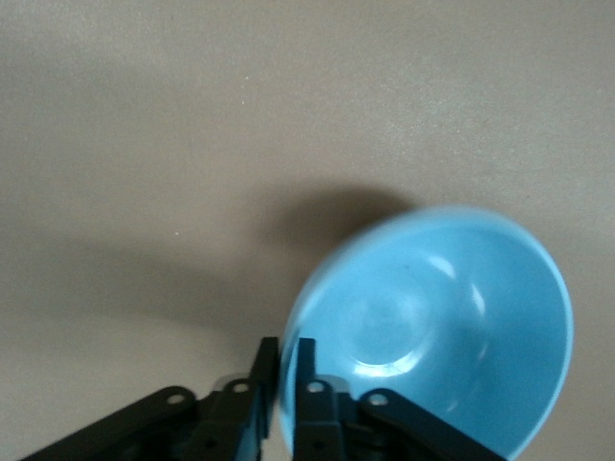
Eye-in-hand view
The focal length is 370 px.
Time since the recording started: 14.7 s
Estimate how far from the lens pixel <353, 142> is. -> 169 mm.
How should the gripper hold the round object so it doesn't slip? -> Pinch its rim gently but firmly.
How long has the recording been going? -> It has been going for 14.7 seconds.
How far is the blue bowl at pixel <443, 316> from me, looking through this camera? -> 189 mm.
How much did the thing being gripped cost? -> Can't tell from the photo.
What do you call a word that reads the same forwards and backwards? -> A palindrome.
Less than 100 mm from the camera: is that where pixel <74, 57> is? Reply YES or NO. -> NO.
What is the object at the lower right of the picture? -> It's a shiny, light blue bowl.
